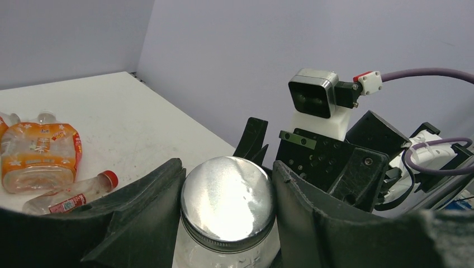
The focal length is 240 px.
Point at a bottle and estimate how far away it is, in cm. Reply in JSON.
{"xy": [77, 194], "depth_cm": 40.3}
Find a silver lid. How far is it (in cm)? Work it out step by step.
Location: (227, 195)
Opposite edges: (228, 156), (228, 252)
Apparent size = 252 − 156 = 96 px
Actual size ≈ 5.3 cm
Distance = focal length × actual size / apparent size = 240 × 5.3 / 96 = 13.2 cm
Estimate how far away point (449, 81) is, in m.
0.617
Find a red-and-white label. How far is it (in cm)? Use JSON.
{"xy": [61, 206], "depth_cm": 37.2}
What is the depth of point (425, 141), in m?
0.419
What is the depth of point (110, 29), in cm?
72.5
